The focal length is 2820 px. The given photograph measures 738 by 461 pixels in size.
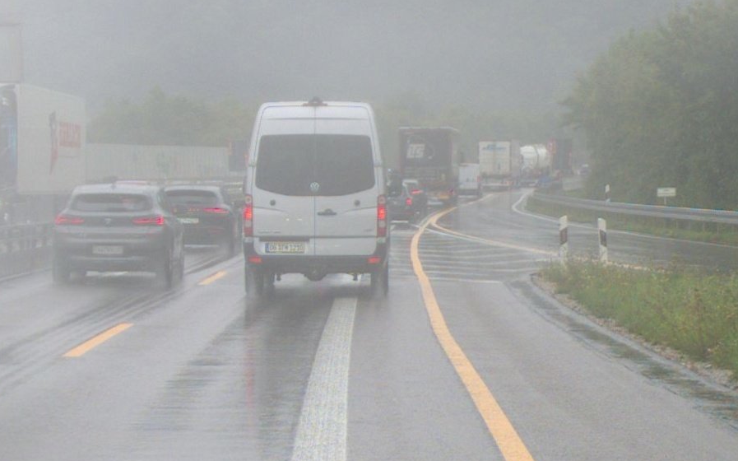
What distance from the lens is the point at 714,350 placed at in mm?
24853

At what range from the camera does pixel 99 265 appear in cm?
4190

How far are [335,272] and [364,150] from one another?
1.77 meters

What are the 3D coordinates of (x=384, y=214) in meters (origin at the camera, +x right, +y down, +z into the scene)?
(0.21, -0.22, 37.28)

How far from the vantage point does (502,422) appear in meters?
18.2

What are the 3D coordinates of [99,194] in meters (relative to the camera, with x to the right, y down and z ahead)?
(-4.00, -0.53, 41.86)

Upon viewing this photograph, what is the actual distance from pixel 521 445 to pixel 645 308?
17.1 meters

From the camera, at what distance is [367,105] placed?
123ft

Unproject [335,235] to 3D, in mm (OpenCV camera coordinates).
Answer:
(-445, 70, 37226)

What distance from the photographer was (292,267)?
37.4 metres

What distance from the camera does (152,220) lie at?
4182 cm

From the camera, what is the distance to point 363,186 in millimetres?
37387

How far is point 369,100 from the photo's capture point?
37.5 m

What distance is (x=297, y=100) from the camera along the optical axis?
37.5 meters
